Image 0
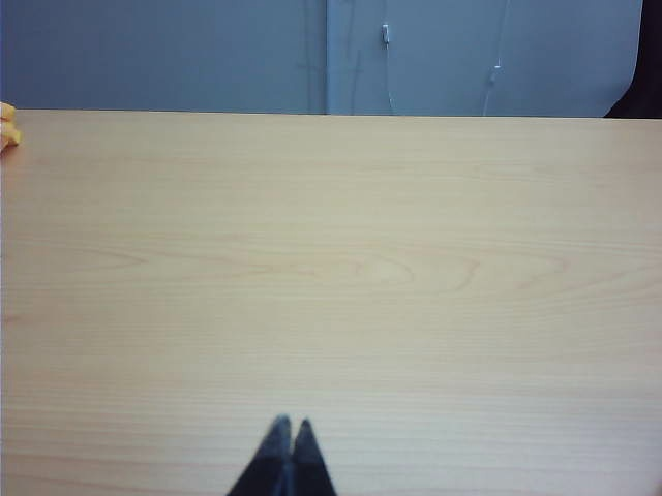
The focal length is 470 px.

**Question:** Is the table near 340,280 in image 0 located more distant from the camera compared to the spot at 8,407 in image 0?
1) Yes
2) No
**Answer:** 1

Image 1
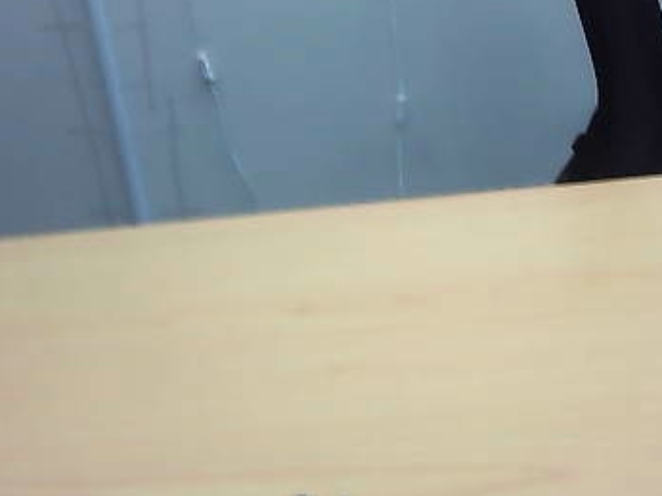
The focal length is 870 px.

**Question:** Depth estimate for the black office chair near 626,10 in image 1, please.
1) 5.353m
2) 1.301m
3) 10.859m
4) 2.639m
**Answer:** 2

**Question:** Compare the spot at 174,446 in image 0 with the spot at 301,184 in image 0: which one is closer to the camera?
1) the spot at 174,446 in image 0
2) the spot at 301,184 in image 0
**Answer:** 1

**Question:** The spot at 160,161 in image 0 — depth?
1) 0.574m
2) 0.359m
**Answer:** 1

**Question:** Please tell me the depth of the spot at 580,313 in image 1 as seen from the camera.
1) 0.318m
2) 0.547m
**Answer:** 2

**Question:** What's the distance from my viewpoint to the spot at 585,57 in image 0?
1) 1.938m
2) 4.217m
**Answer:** 1

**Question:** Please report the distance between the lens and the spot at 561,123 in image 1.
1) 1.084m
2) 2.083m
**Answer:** 2

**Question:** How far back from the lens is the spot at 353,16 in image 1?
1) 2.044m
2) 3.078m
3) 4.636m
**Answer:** 1

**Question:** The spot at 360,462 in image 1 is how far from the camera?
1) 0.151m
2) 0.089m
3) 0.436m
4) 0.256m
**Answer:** 3

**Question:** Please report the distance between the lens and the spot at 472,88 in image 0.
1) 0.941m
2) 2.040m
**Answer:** 2

